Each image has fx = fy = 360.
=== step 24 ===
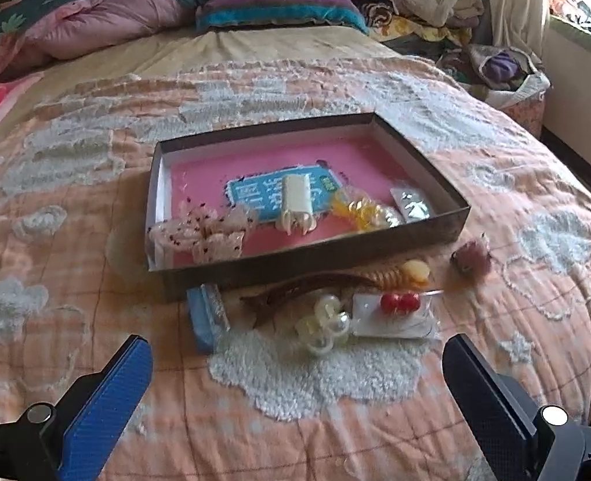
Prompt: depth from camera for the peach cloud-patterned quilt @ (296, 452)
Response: About 20.9 cm.

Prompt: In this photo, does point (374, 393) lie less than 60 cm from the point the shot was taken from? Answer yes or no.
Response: Yes.

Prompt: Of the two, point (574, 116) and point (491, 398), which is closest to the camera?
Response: Point (491, 398).

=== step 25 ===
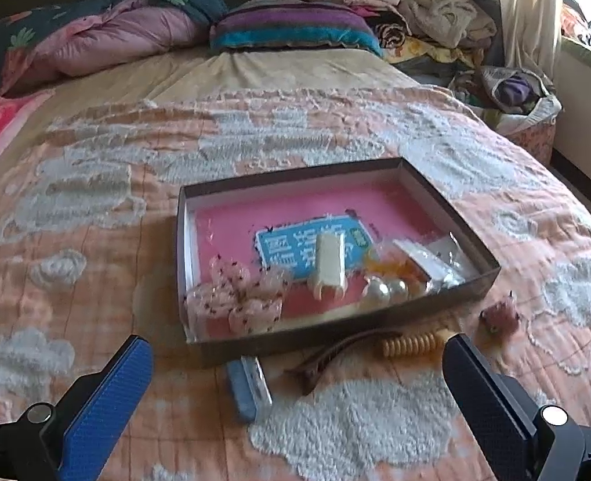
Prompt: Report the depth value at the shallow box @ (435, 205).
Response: About 42.0 cm.

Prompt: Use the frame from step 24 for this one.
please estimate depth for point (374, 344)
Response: About 27.1 cm.

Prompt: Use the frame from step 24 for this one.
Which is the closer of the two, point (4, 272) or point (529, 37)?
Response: Point (4, 272).

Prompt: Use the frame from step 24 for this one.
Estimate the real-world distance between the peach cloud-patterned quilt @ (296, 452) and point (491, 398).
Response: About 17.4 cm.

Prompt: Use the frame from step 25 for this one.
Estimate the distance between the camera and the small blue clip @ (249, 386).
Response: About 24.1 cm.

